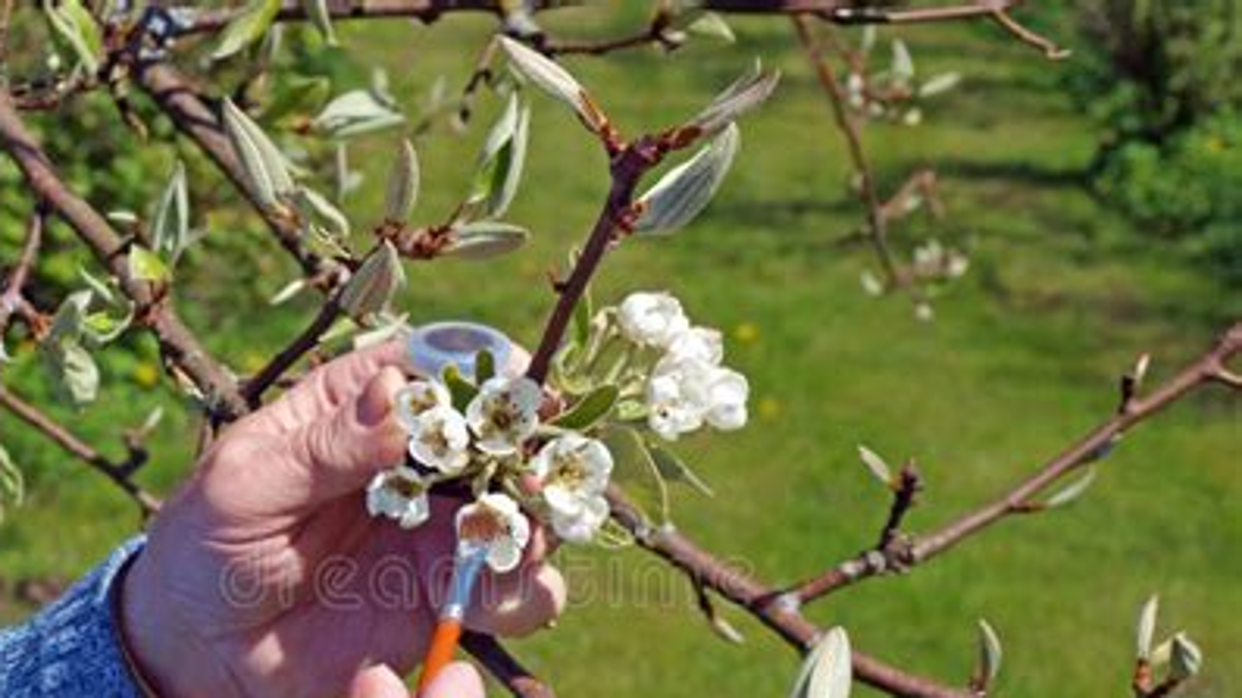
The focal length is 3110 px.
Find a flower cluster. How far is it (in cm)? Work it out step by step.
Position in the image: (558, 427)
Edge pixels: (367, 508), (721, 352)
Span in pixels = √((721 - 367)² + (508 - 352)²) = 387 px
Physical span ≈ 11.2 cm
Distance = focal length · physical span / span in pixels = 3110 · 11.2 / 387 = 90.0 cm
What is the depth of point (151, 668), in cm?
110.1
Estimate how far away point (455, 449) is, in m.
0.891
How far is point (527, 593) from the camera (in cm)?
99.0
